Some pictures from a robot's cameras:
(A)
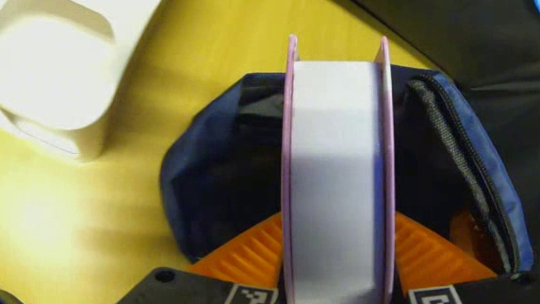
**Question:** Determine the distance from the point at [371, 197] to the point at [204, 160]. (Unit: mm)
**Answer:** 196 millimetres

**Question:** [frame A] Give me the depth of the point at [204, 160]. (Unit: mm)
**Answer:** 274 millimetres

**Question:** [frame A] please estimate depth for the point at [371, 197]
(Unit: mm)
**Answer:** 102 millimetres

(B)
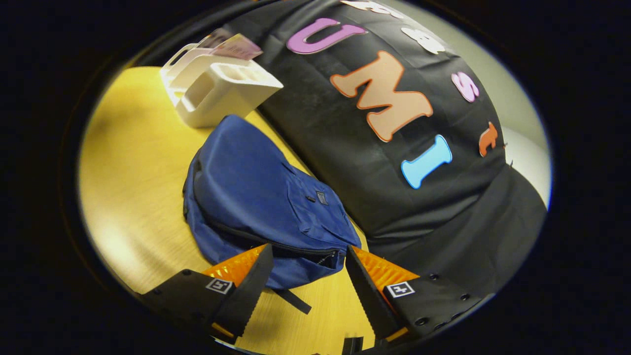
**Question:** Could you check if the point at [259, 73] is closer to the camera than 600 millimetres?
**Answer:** yes

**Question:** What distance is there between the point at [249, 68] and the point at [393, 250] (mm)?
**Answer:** 1156 millimetres

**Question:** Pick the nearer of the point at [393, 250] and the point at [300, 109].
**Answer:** the point at [300, 109]

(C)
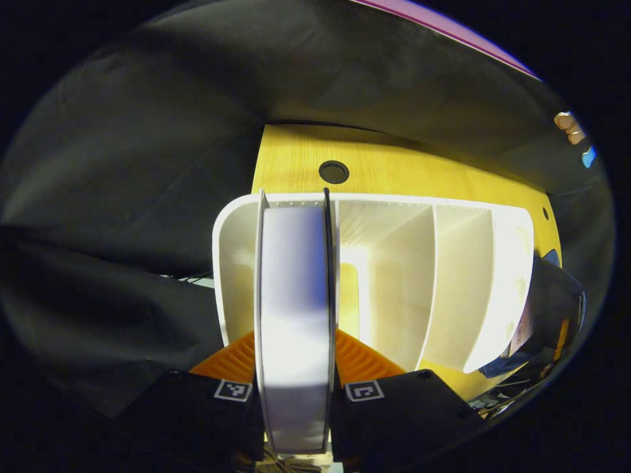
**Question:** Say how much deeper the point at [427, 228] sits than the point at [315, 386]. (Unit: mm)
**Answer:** 75 millimetres

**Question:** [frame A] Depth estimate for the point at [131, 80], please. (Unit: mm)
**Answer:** 298 millimetres

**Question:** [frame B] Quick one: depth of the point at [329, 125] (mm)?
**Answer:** 586 millimetres

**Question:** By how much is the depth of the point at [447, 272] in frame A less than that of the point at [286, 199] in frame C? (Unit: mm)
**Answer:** 60 millimetres

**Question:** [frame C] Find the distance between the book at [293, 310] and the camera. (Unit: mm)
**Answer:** 103 millimetres

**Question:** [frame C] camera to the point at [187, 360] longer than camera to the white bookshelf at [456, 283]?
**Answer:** yes

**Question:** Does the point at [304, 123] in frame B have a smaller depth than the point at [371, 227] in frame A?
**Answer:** no

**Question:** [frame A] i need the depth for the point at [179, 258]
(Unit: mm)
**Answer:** 289 millimetres

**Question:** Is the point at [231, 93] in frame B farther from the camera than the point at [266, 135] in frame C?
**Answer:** no

